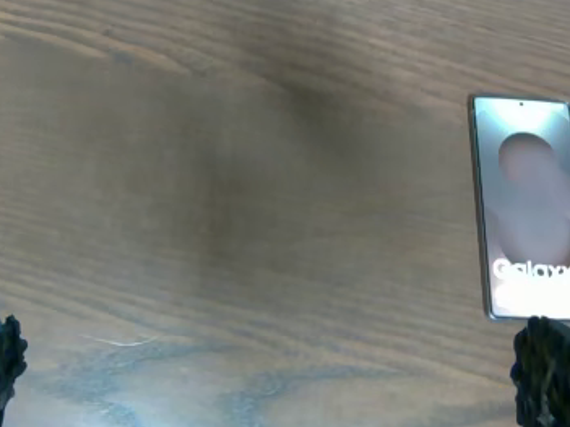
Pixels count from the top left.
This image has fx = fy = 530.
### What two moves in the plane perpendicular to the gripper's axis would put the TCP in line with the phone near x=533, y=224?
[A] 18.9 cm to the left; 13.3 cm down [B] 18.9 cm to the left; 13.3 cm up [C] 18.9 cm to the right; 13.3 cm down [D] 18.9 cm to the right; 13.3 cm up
[C]

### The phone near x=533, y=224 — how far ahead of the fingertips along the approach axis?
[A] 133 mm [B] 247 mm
[B]

